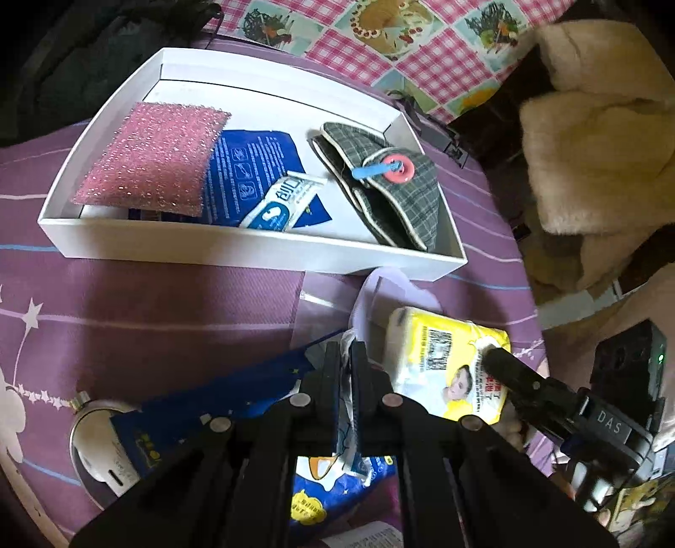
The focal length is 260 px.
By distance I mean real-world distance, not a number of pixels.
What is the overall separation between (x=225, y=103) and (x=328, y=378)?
8.97 inches

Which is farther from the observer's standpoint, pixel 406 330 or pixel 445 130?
pixel 445 130

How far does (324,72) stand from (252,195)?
28.9 centimetres

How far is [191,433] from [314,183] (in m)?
0.16

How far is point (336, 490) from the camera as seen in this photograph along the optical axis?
0.331 feet

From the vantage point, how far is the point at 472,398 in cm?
12.7

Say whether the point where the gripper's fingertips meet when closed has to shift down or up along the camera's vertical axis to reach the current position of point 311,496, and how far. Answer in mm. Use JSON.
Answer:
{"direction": "down", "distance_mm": 68}

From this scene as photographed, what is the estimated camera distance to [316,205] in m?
0.17

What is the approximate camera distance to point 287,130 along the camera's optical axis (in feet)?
0.62

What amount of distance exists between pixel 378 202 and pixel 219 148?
0.12 m

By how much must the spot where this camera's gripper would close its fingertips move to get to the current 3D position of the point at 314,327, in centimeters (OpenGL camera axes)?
(-1.6, 1.0, -1.1)

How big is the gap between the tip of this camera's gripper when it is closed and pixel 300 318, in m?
0.03

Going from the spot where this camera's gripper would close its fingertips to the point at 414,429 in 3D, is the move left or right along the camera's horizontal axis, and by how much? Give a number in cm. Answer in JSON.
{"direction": "right", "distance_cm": 2.1}

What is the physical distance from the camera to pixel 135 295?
99 mm

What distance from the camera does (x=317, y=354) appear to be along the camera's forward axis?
12.7cm

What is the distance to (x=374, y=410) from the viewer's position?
0.07 meters

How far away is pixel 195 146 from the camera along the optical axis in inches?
4.70

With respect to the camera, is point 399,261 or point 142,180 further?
point 399,261

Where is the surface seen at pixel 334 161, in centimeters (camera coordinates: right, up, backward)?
(-0.7, 9.7, -19.0)

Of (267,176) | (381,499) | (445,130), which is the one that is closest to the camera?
(381,499)

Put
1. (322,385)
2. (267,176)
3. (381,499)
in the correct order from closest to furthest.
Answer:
1. (322,385)
2. (381,499)
3. (267,176)

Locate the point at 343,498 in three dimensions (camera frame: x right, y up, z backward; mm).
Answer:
(0, -113, -101)

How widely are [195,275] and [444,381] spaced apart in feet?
0.47

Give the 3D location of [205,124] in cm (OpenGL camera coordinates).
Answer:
(-9.1, 10.4, -12.8)

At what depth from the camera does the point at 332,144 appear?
192 mm

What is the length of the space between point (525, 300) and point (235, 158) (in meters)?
0.37

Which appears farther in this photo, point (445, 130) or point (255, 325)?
point (445, 130)
